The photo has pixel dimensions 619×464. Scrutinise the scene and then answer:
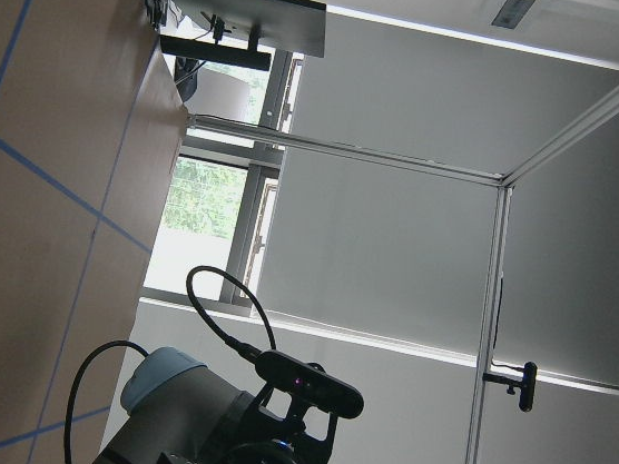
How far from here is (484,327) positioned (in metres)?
1.346

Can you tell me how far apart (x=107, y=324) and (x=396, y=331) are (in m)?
1.743

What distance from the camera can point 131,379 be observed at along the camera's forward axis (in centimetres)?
51.3

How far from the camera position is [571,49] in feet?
9.446

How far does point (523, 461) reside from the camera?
8.103 ft

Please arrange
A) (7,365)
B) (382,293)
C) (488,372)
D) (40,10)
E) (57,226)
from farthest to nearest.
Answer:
(382,293), (488,372), (57,226), (7,365), (40,10)

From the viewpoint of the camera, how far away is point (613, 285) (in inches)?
106.14

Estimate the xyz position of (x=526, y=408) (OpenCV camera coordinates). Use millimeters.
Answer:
(532, 435, 1264)

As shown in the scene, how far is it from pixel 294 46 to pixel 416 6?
1.769 metres

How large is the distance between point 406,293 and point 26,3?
2263mm

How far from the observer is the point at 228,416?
0.483 metres

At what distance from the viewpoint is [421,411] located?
2458 millimetres

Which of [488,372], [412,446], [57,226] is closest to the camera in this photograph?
[57,226]

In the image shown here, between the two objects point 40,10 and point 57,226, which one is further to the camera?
point 57,226

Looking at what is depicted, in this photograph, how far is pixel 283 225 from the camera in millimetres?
2663

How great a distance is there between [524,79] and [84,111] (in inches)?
105.25

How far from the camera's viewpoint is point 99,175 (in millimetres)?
944

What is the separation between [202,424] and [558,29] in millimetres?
2918

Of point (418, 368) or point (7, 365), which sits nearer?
point (7, 365)

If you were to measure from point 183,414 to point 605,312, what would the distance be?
275.4cm

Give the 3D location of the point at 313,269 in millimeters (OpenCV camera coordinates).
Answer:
(20, 194, 2640)

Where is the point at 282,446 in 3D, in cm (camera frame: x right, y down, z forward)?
(-2.0, 15.9, 38.0)
